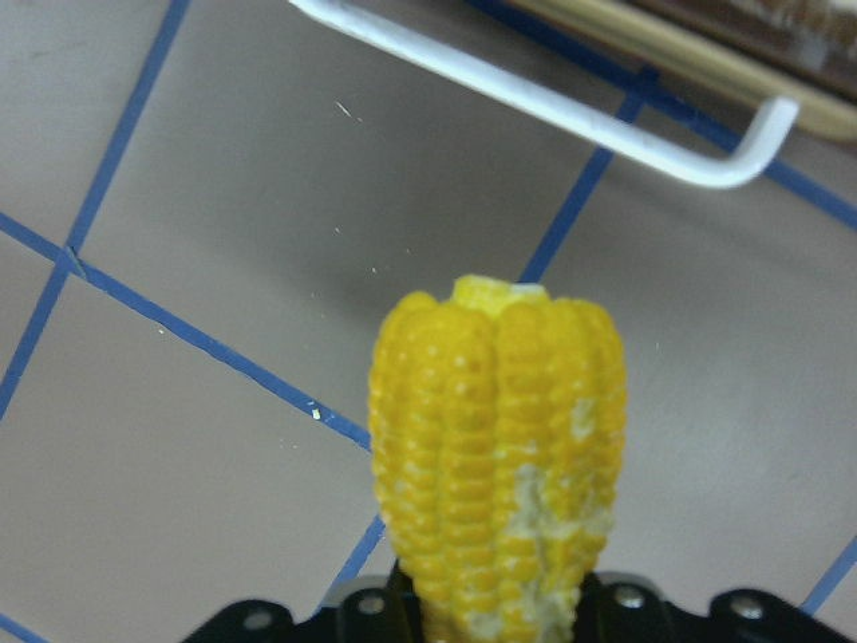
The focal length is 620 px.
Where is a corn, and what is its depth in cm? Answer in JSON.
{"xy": [498, 381], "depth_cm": 10.7}
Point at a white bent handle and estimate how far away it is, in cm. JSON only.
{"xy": [771, 123], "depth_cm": 21.1}
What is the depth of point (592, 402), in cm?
10.8
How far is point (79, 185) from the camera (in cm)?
36.0
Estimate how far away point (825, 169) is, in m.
0.32
